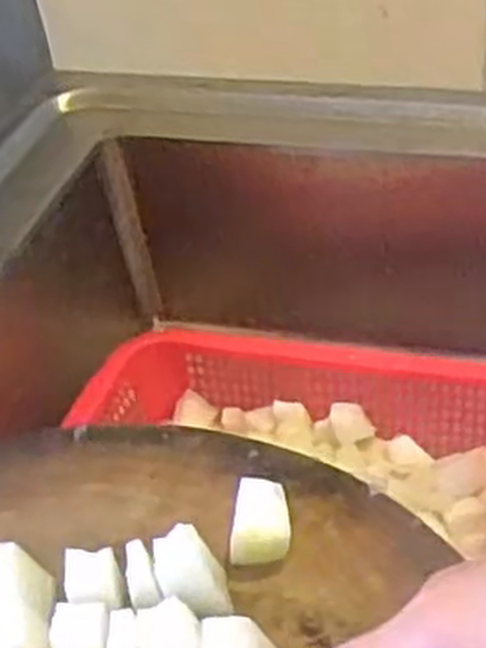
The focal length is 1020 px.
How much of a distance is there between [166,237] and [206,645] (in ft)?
2.534

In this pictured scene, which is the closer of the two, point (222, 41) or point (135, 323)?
point (135, 323)

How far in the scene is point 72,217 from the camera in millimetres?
1057

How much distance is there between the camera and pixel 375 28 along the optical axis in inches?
67.86

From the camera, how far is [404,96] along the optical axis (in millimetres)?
1032

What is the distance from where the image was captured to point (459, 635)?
25.6 cm

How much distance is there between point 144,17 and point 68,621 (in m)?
1.309

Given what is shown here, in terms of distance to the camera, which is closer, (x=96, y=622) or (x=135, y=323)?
(x=96, y=622)

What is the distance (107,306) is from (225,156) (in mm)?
207

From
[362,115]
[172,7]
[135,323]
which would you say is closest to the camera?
[362,115]

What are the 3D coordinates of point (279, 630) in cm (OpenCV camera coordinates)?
(1.6, 14.3, 46.5)

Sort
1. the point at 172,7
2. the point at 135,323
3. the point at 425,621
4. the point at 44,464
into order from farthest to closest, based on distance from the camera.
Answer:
the point at 172,7
the point at 135,323
the point at 44,464
the point at 425,621

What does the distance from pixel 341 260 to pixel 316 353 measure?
229 millimetres

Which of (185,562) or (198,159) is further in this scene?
(198,159)

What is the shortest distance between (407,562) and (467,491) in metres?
0.423

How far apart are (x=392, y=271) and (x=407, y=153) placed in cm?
19.3

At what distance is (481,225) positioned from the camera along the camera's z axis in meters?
1.074

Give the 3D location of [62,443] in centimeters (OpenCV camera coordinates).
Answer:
(-10.0, 6.7, 57.6)

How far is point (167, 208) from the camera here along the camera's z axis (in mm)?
1129

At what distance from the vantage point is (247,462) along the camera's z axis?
1.808ft

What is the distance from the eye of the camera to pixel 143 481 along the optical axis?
1.793 ft

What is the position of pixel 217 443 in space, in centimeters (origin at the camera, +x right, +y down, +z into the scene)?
(-1.4, 6.6, 56.6)

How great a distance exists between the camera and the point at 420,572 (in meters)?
0.476
